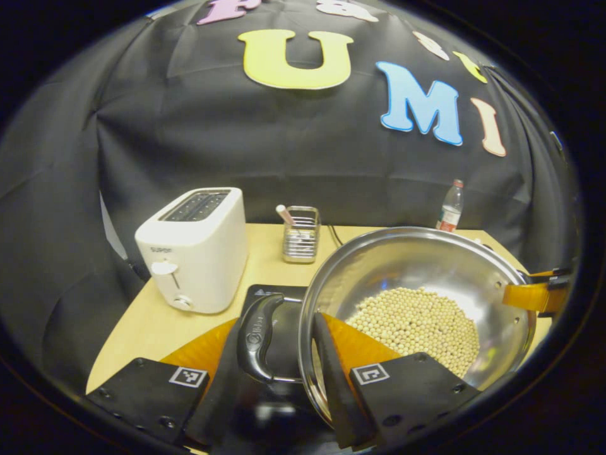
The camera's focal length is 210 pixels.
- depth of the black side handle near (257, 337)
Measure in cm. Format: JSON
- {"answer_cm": 10.2}
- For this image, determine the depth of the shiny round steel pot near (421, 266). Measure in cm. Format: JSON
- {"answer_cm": 23.4}
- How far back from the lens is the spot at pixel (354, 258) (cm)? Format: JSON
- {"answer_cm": 20.5}
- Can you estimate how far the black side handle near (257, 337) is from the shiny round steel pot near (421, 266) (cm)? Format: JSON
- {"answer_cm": 23.0}
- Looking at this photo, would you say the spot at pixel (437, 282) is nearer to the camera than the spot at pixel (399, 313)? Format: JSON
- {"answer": false}
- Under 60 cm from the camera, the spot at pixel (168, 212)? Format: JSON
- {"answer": true}
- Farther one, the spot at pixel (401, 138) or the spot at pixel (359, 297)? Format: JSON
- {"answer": "spot at pixel (401, 138)"}
